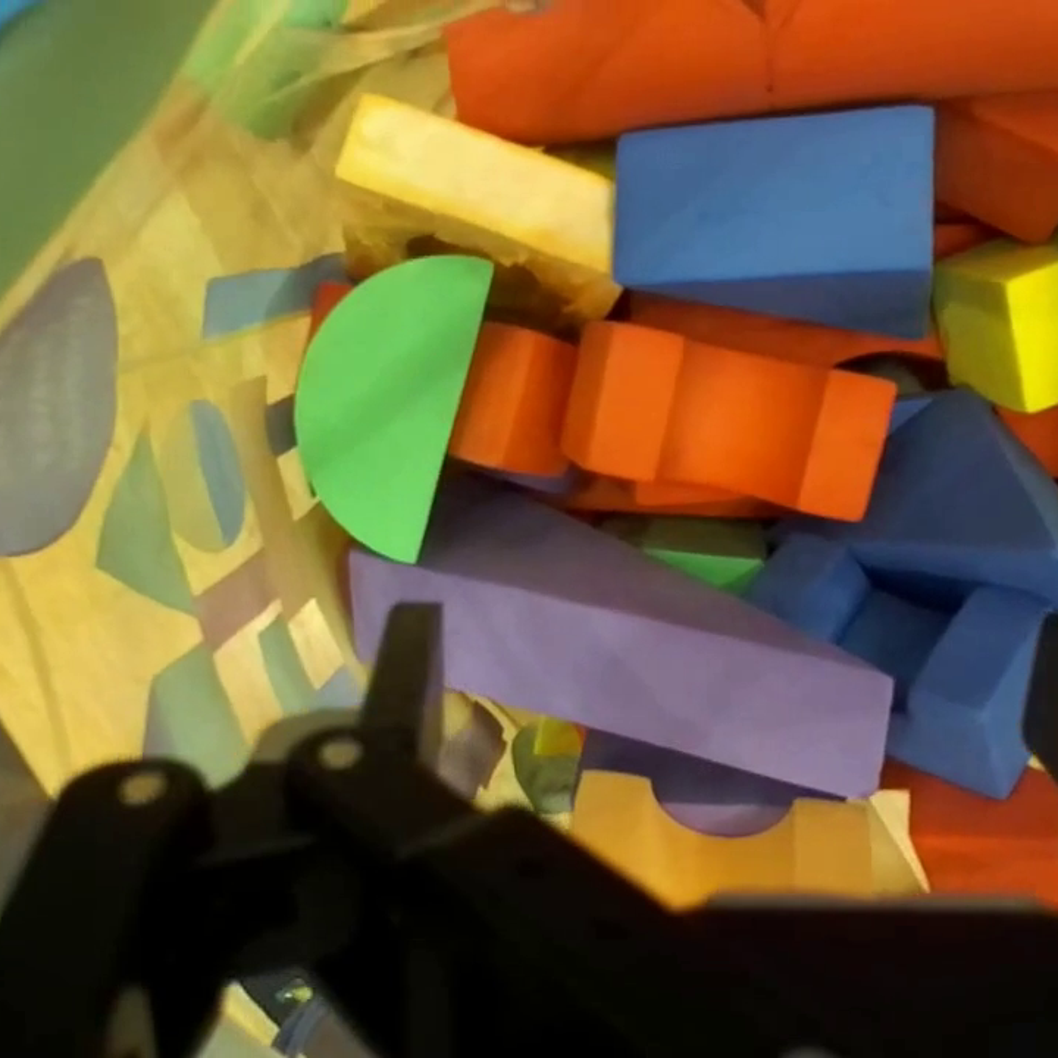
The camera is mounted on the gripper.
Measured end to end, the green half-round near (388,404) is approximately 7.0 cm.
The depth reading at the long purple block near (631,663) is 28.5 cm.
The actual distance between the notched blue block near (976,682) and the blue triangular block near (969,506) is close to 4.5 cm.
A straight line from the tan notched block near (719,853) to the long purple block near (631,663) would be 6.2 cm long.
